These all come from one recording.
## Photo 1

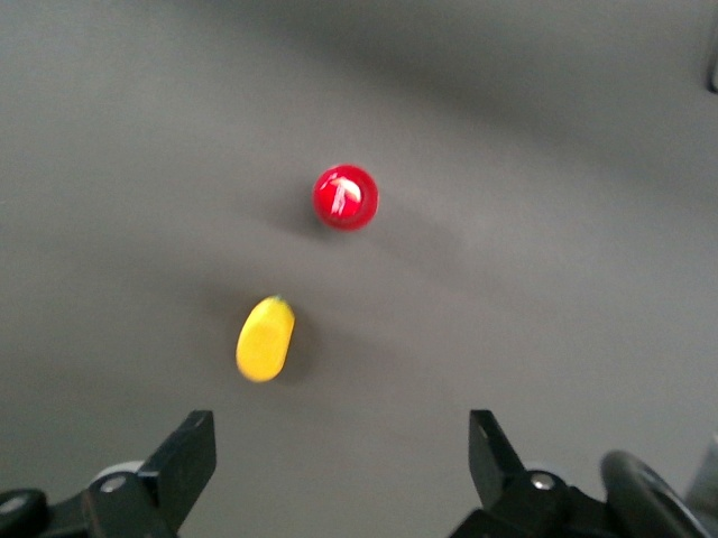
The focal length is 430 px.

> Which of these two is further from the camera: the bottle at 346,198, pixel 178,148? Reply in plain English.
Of the bottle at 346,198 and pixel 178,148, the one sitting further away is pixel 178,148.
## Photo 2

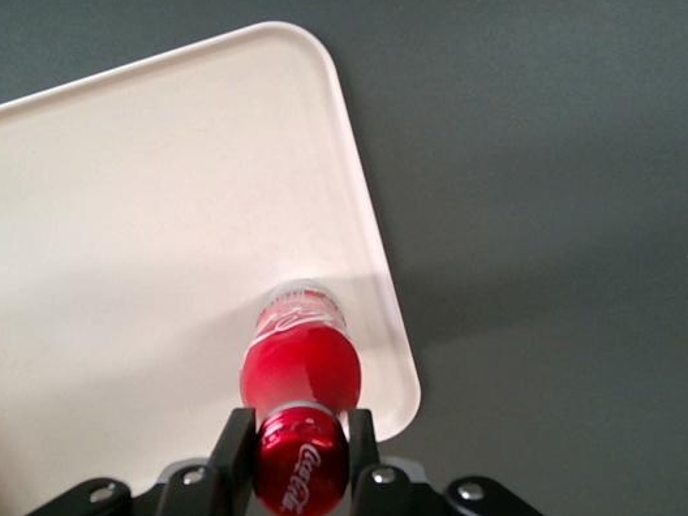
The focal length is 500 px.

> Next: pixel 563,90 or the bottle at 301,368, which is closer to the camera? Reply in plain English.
Of pixel 563,90 and the bottle at 301,368, the camera is closer to the bottle at 301,368.
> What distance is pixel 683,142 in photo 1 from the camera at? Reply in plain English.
Measured from the camera, pixel 683,142 in photo 1 is 17.5 in away.
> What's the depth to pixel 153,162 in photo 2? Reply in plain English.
The range from the camera to pixel 153,162 in photo 2 is 11.1 in.
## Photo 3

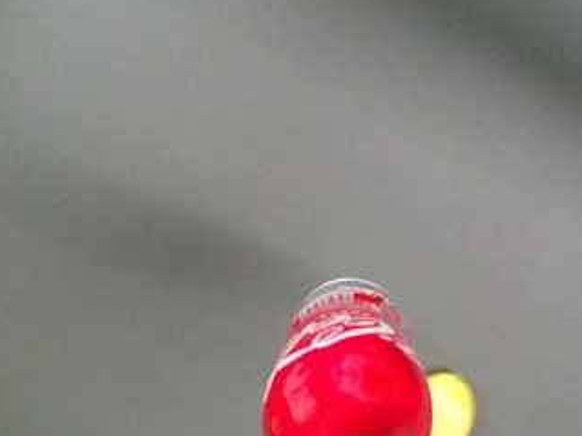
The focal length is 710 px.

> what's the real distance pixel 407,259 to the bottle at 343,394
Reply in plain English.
A string stretched from pixel 407,259 to the bottle at 343,394 would measure 15.7 in.
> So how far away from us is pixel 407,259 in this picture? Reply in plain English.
Measured from the camera, pixel 407,259 is 22.2 in away.
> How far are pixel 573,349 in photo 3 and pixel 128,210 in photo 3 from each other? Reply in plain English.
As the crow flies, pixel 573,349 in photo 3 to pixel 128,210 in photo 3 is 15.0 in.
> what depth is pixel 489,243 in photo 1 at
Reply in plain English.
Pixel 489,243 in photo 1 appears at a camera distance of 17.6 in.
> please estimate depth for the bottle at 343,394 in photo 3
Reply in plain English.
The bottle at 343,394 in photo 3 appears at a camera distance of 6.8 in.
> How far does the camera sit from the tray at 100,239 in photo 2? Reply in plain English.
The camera depth at the tray at 100,239 in photo 2 is 11.4 in.
